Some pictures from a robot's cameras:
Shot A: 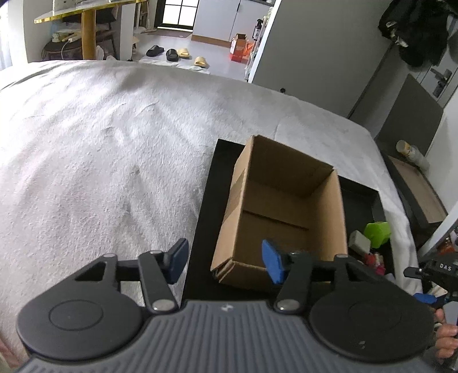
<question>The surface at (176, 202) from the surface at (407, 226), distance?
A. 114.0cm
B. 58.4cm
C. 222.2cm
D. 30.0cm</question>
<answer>B.</answer>
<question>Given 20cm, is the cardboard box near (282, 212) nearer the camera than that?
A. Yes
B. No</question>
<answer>B.</answer>
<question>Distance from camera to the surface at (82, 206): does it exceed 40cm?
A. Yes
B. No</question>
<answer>B.</answer>
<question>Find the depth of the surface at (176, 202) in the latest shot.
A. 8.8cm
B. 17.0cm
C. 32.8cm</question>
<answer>C.</answer>
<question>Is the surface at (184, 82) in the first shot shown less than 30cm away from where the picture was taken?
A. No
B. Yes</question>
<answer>A.</answer>
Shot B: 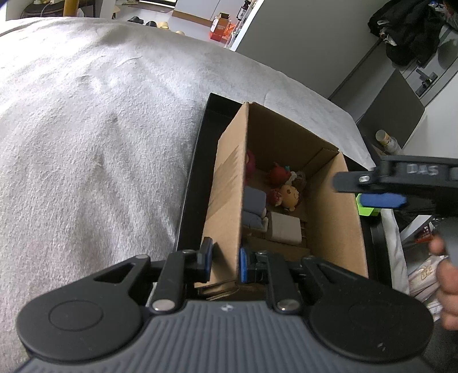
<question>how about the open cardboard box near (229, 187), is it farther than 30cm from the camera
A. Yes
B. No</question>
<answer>B.</answer>
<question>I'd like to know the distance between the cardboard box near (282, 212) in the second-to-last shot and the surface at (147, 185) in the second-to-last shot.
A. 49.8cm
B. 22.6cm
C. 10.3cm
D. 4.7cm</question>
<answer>B.</answer>
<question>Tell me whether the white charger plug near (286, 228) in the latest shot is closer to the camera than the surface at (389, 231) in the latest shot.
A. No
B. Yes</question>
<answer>B.</answer>
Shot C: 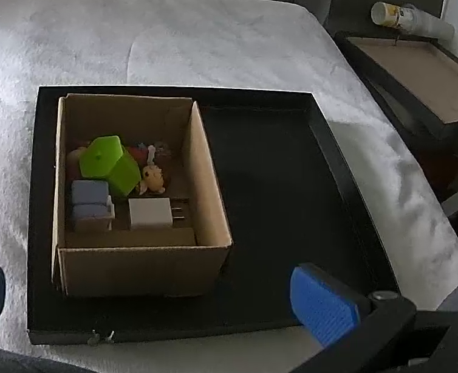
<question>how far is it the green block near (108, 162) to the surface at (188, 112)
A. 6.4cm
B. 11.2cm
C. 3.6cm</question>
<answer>B.</answer>
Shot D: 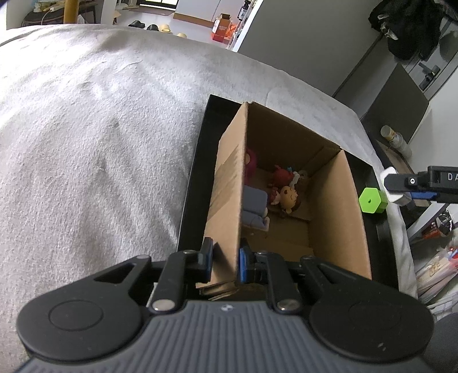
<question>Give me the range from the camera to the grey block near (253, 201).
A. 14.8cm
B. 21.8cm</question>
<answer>B.</answer>
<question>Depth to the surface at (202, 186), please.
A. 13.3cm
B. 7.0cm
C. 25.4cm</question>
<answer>C.</answer>
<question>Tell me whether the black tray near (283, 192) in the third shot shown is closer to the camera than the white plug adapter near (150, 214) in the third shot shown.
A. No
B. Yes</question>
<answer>A.</answer>
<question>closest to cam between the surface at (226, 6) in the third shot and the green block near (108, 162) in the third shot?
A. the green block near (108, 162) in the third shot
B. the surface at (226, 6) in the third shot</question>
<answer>A.</answer>
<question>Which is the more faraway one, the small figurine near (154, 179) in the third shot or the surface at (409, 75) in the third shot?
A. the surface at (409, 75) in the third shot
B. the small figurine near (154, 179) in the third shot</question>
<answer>A.</answer>
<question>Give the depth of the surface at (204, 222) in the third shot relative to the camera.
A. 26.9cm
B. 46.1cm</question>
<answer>B.</answer>
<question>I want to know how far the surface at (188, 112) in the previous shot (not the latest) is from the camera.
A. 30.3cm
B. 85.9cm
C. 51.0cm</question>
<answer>C.</answer>
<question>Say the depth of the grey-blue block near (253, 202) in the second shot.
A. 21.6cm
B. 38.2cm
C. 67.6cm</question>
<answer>A.</answer>
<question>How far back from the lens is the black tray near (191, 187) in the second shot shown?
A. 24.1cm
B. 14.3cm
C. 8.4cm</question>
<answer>A.</answer>
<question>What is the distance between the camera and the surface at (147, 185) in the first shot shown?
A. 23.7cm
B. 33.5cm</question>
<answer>B.</answer>
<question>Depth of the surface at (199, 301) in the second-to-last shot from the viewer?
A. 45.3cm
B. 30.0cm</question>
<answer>A.</answer>
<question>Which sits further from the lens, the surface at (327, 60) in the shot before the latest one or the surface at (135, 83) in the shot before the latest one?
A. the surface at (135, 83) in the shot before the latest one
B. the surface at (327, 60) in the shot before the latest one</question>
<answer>B.</answer>
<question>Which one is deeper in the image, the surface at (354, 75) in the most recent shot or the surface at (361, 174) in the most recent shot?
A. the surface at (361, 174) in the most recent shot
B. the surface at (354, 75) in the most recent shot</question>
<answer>B.</answer>
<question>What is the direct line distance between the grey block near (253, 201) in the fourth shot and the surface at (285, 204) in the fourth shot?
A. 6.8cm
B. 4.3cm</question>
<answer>A.</answer>
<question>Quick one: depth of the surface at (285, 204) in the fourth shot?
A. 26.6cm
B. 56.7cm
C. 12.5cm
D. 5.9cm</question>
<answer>A.</answer>
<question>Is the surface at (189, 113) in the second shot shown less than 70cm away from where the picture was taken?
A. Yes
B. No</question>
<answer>A.</answer>
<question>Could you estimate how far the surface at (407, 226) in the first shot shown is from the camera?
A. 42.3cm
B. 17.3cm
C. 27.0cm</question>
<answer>A.</answer>
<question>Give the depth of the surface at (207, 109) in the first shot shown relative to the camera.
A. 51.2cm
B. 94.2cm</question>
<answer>A.</answer>
